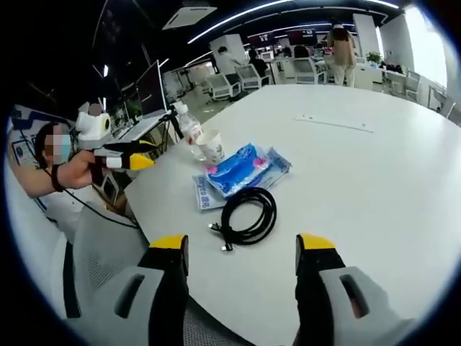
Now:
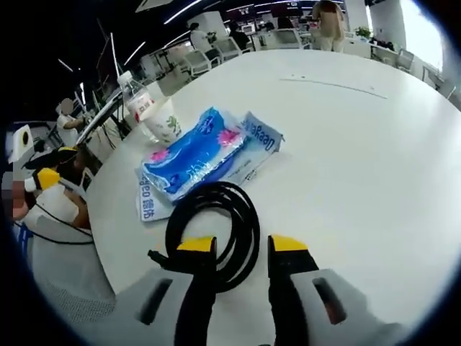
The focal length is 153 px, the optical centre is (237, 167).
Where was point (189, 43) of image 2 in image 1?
[209, 64]
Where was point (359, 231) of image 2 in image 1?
[330, 215]
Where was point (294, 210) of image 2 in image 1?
[295, 203]
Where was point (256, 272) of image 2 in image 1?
[274, 233]
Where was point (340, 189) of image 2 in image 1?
[321, 193]
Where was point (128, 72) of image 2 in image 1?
[185, 105]
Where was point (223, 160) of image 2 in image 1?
[256, 176]
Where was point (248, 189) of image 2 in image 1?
[271, 192]
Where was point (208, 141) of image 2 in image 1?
[247, 164]
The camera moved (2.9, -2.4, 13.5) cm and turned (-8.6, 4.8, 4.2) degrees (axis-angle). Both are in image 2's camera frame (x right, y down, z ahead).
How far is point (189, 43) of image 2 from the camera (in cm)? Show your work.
In image 1: (209, 64)
Lens distortion: too large to triangulate
Depth by eye ≈ 358.8 cm
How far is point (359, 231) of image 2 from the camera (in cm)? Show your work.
In image 1: (330, 215)
Lens distortion: too large to triangulate
Depth by eye ≈ 9.9 cm
